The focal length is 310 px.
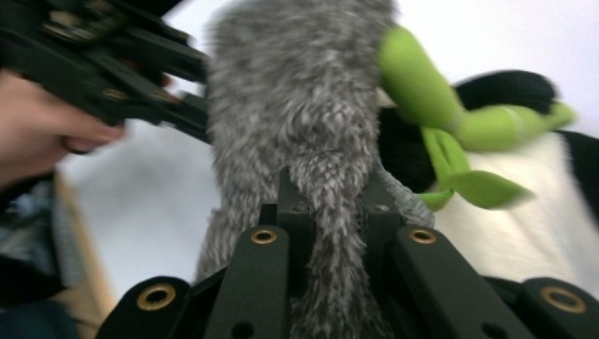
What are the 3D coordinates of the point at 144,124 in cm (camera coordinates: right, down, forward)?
(-17.8, -5.2, 35.5)

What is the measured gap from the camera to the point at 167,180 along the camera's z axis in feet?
1.01

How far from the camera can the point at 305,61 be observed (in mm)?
95

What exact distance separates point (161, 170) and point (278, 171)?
0.837 ft

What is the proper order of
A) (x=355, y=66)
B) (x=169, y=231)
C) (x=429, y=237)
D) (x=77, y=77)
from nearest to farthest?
(x=429, y=237)
(x=355, y=66)
(x=77, y=77)
(x=169, y=231)

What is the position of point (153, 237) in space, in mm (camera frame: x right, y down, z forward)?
(-133, 62, 282)

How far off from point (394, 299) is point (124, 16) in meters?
0.22

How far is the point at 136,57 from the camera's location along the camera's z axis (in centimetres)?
20.5

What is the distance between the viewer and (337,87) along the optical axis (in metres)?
0.09

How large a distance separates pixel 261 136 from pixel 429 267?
6.4cm

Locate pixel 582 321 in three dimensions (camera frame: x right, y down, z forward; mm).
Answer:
(45, 24, 50)

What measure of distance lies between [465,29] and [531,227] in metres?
0.18

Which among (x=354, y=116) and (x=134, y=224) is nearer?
(x=354, y=116)

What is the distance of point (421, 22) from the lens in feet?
0.97

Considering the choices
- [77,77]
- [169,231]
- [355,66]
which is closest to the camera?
[355,66]

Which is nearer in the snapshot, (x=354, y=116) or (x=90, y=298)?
(x=354, y=116)

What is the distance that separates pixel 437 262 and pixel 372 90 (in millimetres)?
55

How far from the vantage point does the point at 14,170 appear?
212 millimetres

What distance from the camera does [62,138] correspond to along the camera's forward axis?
209 millimetres

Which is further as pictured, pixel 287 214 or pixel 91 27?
pixel 91 27

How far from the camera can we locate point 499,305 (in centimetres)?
5.1

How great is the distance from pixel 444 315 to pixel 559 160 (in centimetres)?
21.8

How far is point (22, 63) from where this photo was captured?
0.16m
